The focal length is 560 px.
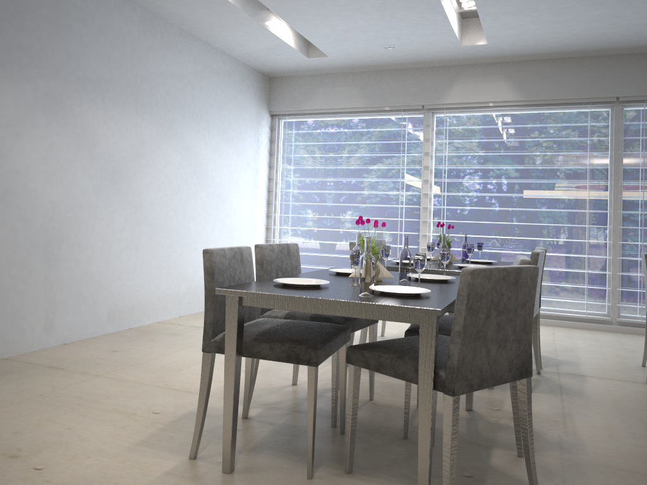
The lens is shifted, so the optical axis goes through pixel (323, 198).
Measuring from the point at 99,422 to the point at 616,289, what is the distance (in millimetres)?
4498

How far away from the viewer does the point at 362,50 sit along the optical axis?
526cm

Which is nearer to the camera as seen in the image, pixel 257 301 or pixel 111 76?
pixel 257 301

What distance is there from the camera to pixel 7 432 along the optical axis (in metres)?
2.21

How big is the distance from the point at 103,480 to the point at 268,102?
4945 millimetres

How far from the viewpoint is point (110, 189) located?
4085mm

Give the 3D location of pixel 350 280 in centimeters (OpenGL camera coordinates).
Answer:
(11, -35, -236)

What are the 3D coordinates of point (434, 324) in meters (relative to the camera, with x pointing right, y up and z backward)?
(0.33, -0.38, -1.68)

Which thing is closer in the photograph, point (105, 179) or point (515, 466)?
point (515, 466)

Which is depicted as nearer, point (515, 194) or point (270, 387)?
point (270, 387)

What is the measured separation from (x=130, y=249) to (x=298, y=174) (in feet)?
8.16

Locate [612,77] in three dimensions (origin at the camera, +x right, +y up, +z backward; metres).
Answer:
(2.63, 1.10, -5.08)

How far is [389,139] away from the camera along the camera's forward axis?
5.87 metres

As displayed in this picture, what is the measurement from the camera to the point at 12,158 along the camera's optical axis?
333 centimetres

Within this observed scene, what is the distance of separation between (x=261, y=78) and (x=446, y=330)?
4.48 metres

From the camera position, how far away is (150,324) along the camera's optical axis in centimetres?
447

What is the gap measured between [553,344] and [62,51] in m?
4.12

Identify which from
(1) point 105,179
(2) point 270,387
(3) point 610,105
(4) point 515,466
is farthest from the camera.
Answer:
(3) point 610,105

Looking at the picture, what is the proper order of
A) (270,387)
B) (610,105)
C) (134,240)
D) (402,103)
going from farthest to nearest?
(402,103) → (610,105) → (134,240) → (270,387)

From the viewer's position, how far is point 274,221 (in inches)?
252

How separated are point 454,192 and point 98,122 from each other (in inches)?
136

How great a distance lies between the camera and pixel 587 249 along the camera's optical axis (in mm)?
5228

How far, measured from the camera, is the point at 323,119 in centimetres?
629
